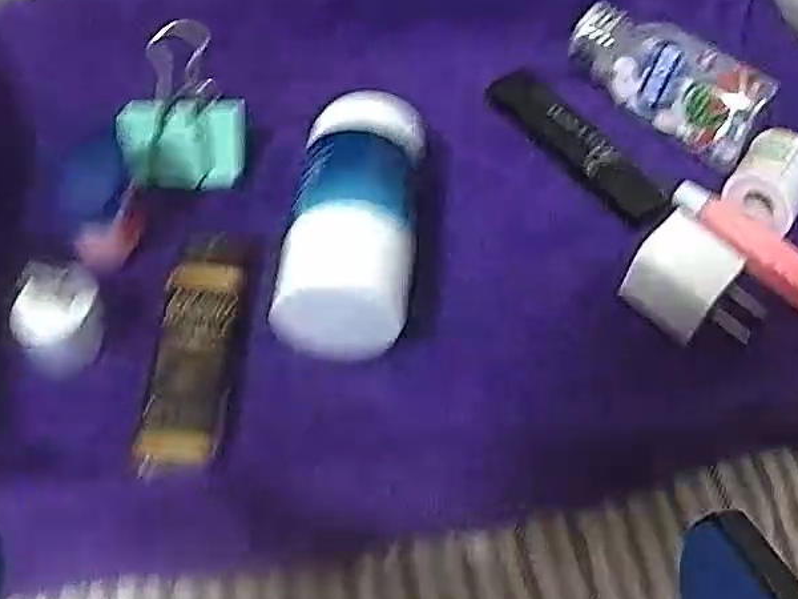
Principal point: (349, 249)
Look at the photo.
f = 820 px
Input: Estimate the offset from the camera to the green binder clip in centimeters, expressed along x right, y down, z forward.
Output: (-5.5, -5.0, 27.1)
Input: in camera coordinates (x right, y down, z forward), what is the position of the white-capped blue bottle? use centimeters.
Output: (0.0, -0.2, 21.4)
